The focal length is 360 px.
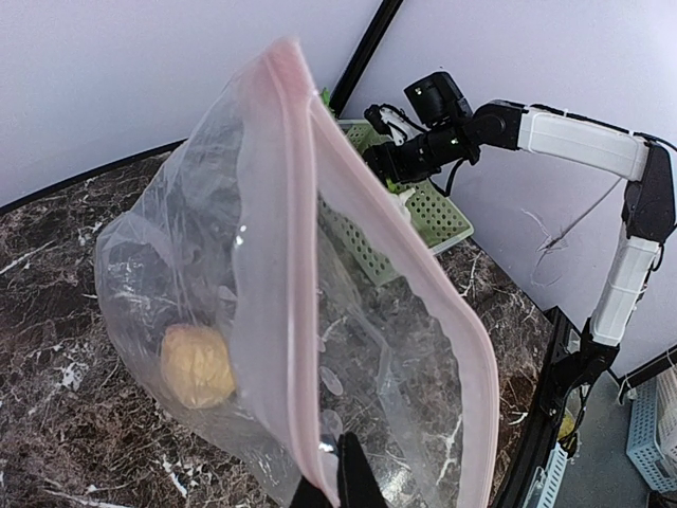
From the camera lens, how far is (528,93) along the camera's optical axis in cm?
59.2

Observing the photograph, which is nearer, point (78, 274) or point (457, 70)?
point (78, 274)

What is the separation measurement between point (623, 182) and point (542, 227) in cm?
20.7

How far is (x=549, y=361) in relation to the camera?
1.939 ft

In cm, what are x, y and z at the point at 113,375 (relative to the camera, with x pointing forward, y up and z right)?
(30.5, -11.9, -21.5)

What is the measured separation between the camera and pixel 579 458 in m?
0.47

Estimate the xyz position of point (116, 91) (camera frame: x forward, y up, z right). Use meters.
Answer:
(0.398, 0.222, -0.287)

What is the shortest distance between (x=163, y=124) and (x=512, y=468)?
74.4 centimetres

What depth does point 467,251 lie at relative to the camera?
0.69 m

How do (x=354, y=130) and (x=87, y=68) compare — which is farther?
(x=354, y=130)

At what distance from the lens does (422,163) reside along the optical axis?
51.0 cm

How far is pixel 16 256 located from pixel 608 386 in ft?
3.66

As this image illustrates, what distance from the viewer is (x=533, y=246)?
2.339 ft

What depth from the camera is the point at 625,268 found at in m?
0.39

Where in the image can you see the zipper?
(288, 265)

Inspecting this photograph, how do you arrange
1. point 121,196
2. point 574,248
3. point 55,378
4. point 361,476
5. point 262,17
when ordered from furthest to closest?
point 574,248
point 262,17
point 121,196
point 55,378
point 361,476

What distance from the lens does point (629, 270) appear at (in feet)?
1.26

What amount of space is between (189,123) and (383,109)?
1.060ft
